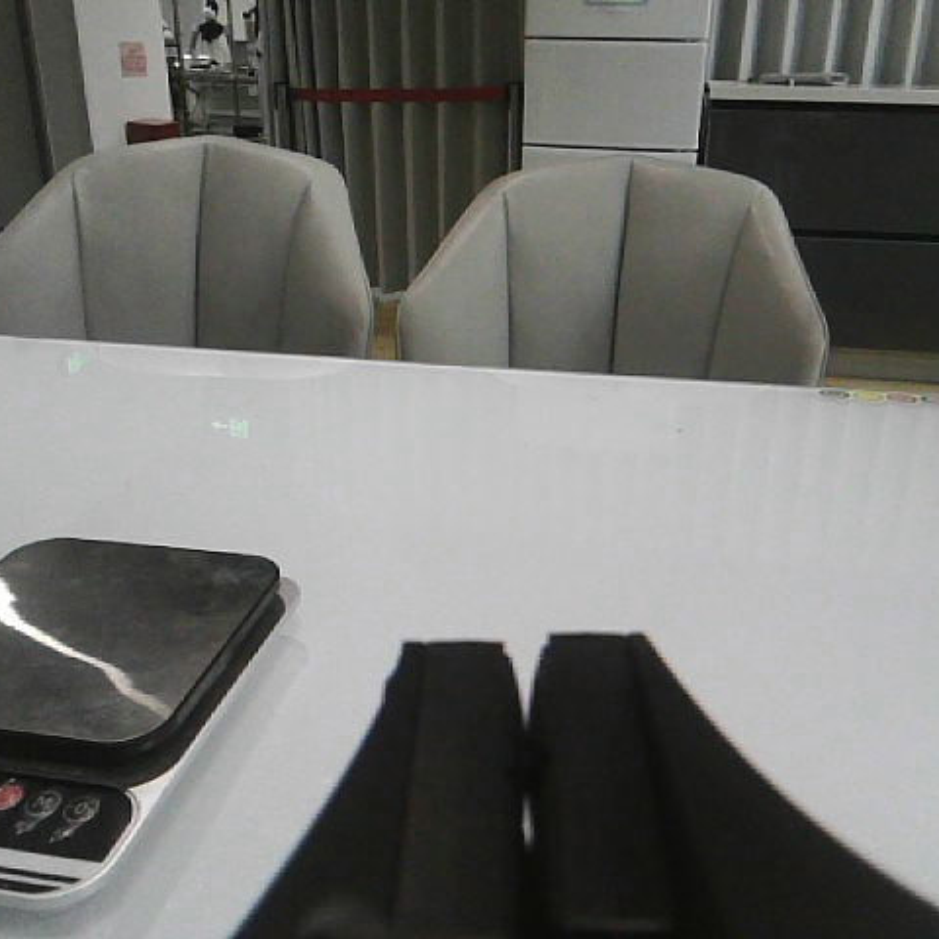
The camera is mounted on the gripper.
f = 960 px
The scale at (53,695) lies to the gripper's left.
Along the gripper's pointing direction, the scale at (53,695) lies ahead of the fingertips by 22 cm.
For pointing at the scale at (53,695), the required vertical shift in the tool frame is down.
